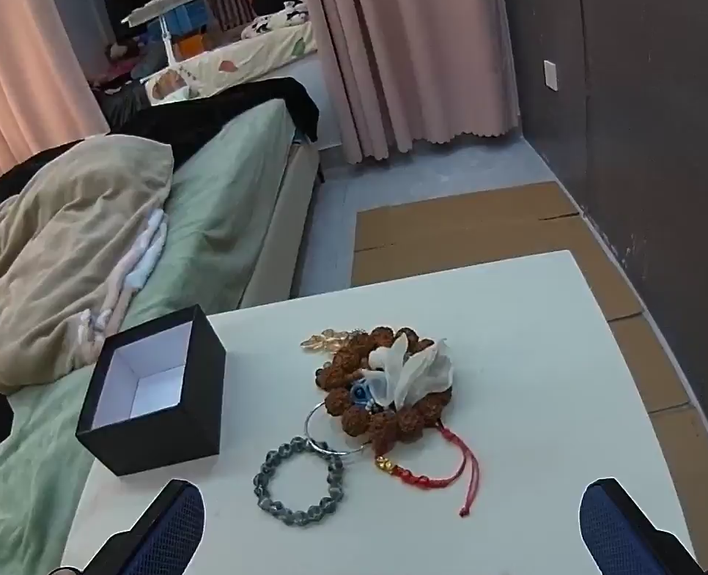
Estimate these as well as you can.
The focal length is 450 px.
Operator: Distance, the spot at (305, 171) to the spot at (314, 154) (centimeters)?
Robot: Estimated: 24.5 centimeters.
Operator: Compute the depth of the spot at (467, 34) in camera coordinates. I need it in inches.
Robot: Close to 54.9 inches.
